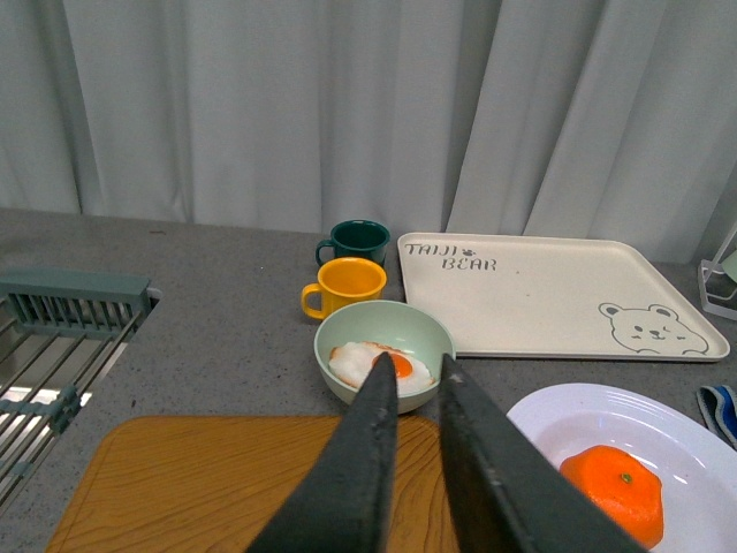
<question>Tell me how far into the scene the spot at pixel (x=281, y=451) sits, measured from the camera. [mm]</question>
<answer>383mm</answer>
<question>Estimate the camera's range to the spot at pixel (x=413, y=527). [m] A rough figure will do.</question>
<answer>0.33m</answer>
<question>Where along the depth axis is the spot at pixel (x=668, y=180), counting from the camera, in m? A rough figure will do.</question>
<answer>0.65m</answer>
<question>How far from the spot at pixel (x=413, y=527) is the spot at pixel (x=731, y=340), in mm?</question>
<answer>497mm</answer>
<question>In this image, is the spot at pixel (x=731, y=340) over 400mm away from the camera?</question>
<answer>Yes</answer>
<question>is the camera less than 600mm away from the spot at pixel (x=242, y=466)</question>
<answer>Yes</answer>
